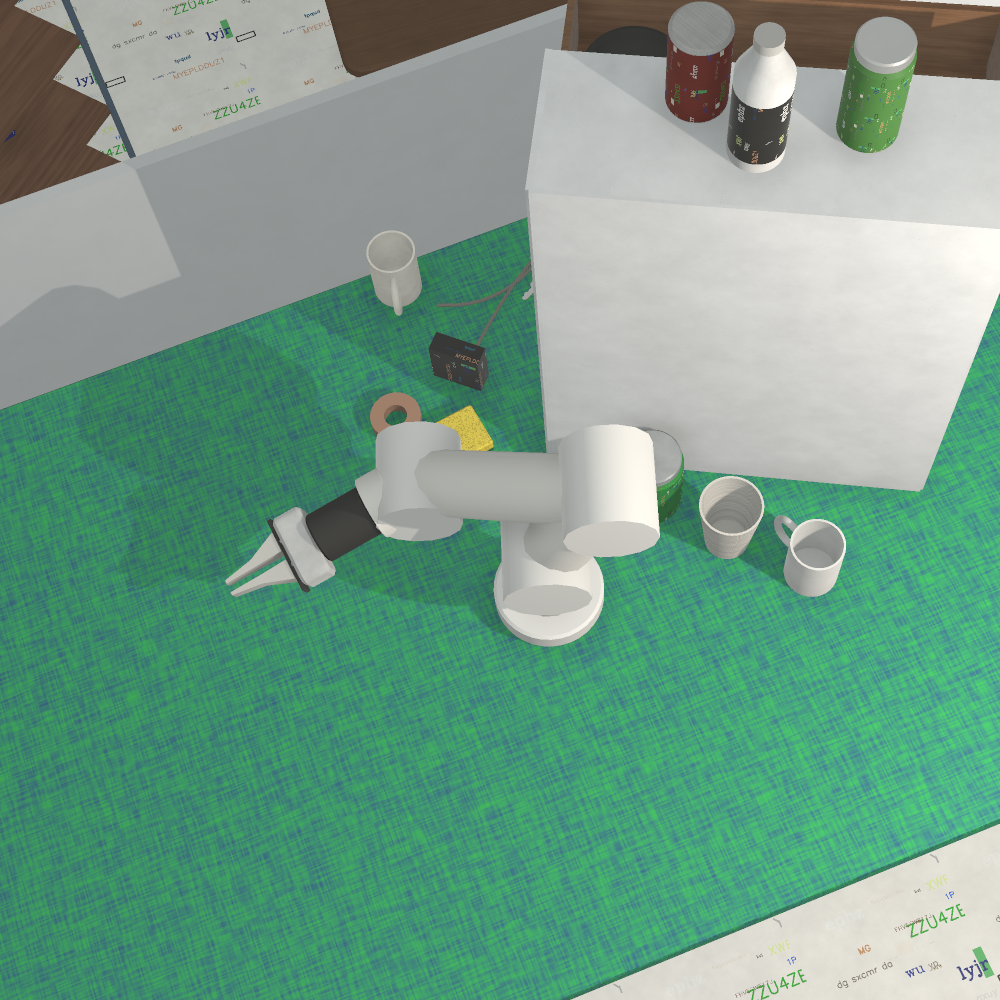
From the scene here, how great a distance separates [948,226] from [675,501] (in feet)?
2.172

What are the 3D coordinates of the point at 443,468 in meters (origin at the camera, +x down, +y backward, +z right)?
(-0.039, -2.234, -0.069)

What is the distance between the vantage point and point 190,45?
392.5 cm

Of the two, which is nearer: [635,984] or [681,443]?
[681,443]

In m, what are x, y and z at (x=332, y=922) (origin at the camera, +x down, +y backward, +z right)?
(0.523, -2.248, -0.207)

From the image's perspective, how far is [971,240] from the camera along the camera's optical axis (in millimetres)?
1853

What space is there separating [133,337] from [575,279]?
3.517ft

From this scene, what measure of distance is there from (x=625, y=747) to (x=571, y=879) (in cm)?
18.2

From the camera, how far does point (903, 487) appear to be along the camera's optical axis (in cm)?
242.4

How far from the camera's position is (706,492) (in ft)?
7.647

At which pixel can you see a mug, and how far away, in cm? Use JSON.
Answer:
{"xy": [394, 269], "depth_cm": 260.6}

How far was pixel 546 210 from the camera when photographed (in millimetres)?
1903

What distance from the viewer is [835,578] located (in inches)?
92.67

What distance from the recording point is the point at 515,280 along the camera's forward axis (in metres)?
2.587

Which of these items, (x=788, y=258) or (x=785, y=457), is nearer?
(x=788, y=258)

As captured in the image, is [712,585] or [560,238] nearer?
[560,238]

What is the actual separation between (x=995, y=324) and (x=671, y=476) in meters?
0.556

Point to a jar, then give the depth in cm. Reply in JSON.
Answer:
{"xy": [876, 84], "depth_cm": 175.9}

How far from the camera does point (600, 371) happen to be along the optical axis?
222.6cm
